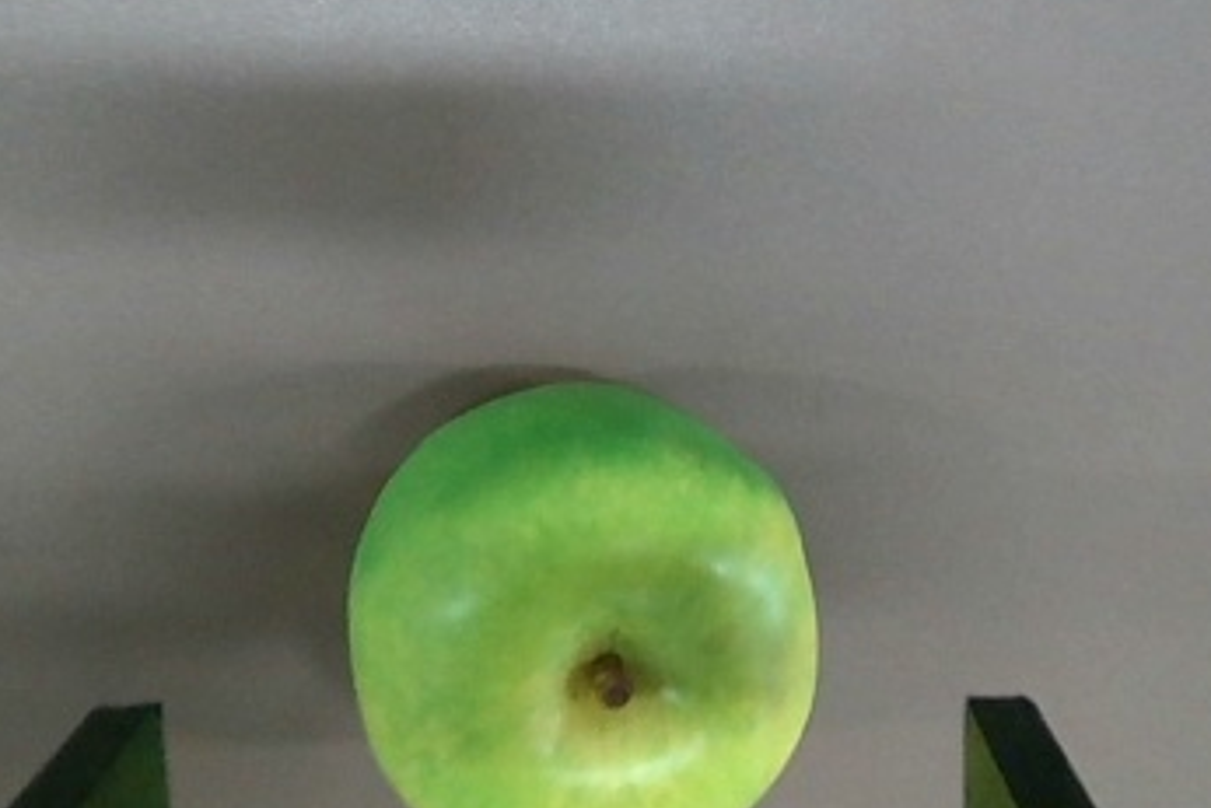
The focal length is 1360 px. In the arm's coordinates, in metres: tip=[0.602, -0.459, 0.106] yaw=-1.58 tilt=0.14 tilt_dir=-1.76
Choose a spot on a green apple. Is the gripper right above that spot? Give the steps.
Green apple: at (582, 578)
Where the gripper would land: (540, 568)
Offset right in the image ≈ 0.007 m
Offset up in the image ≈ -0.003 m
Image right, in the arm's axes = (cos(yaw), sin(yaw)) = (cos(-1.58), sin(-1.58)) = (-0.009, -1.000)
Image up, in the arm's axes = (-sin(yaw), cos(yaw)) = (1.000, -0.009)
Move = offset right × image right + offset up × image up = 0.007 × (-0.009, -1.000) + (-0.003) × (1.000, -0.009) = (-0.003, -0.007) m
New position = tip + move = (0.602, -0.459) + (-0.003, -0.007) = (0.599, -0.466) m
Length of the move = √((-0.003)² + (-0.007)²) = 0.008 m
Lined up (within 0.02 m)? 0.008 < 0.02, so yes
